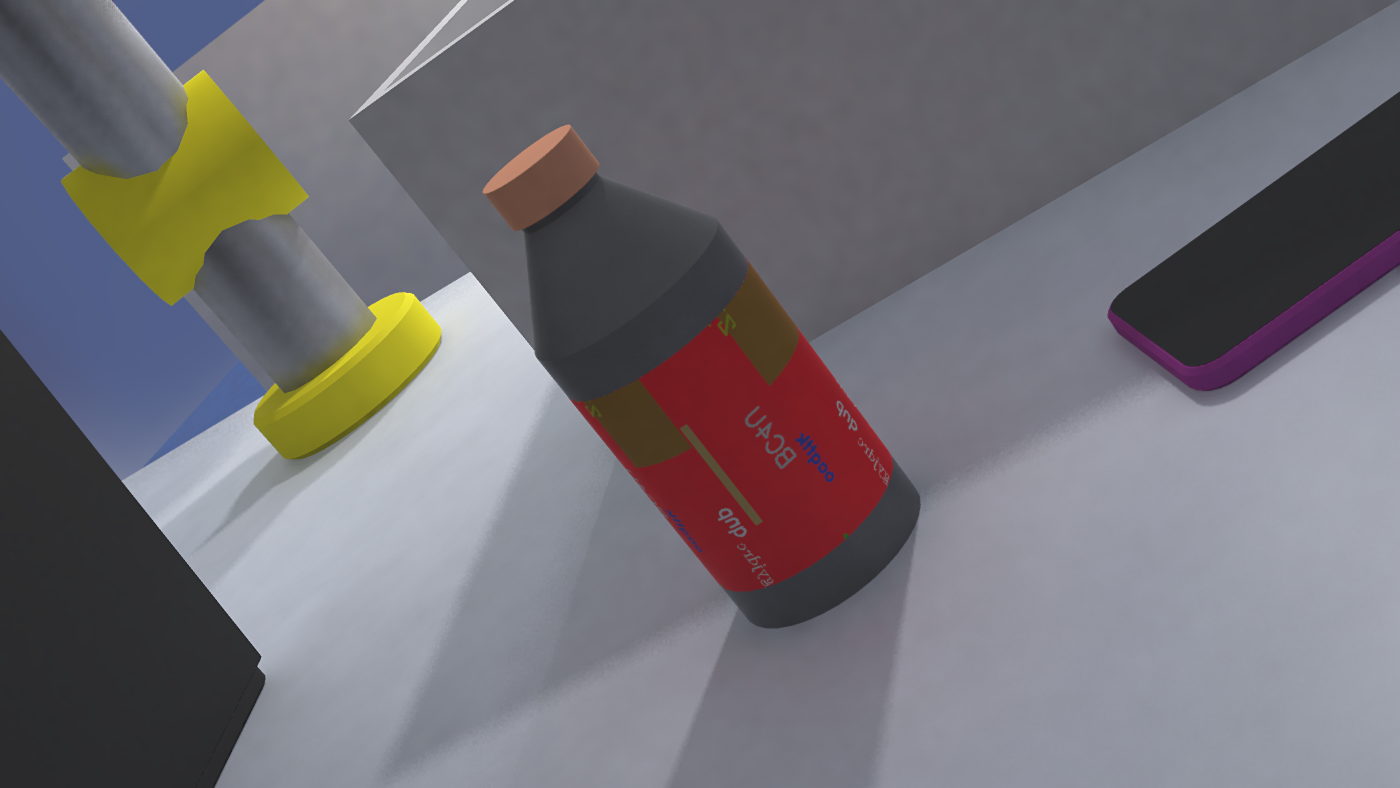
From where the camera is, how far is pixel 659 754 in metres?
0.47

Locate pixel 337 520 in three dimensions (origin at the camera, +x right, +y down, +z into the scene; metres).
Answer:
(-0.187, 0.065, 0.880)

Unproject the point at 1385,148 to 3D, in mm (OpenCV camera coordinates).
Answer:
(192, -69, 476)

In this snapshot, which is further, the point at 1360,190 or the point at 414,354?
the point at 414,354

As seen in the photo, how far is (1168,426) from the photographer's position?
0.45m

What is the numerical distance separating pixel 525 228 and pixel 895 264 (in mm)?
217

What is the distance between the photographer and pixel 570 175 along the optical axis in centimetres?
45.1

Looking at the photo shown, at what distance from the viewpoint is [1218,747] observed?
0.34m

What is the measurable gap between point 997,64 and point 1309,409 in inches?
8.96

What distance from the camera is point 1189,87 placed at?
596 mm

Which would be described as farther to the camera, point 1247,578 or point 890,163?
point 890,163

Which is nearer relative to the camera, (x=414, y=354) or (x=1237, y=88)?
(x=1237, y=88)

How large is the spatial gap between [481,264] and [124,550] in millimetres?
189

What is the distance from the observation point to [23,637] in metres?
0.61

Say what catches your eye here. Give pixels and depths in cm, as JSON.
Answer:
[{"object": "bottle", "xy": [703, 387], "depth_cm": 45.4}]

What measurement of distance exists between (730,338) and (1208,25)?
0.24m

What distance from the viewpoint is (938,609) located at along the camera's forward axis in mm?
444

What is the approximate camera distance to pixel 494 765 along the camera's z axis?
534mm
